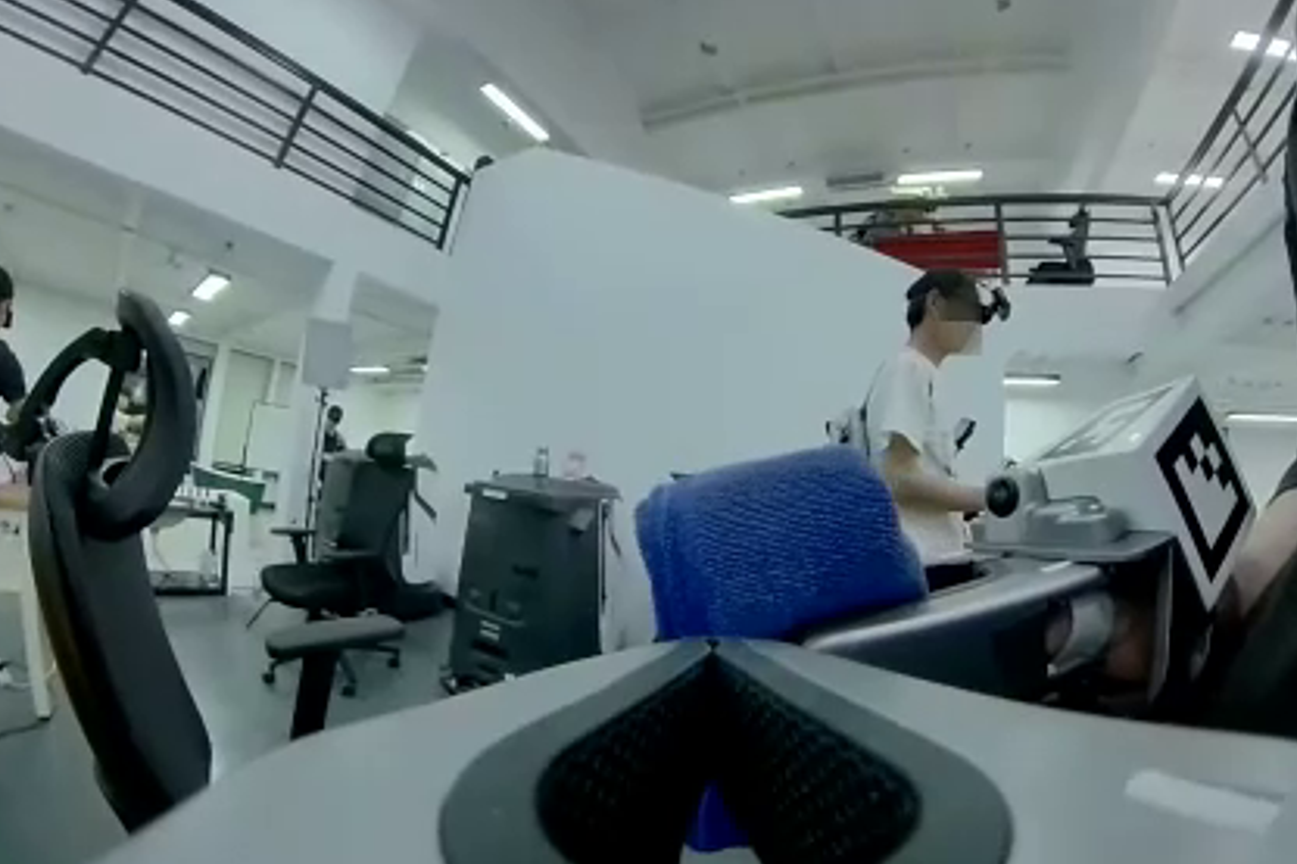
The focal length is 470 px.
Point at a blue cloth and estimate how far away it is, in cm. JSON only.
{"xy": [774, 547], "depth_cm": 13.7}
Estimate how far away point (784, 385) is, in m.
2.278
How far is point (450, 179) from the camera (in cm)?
382.6
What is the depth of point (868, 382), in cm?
211.2
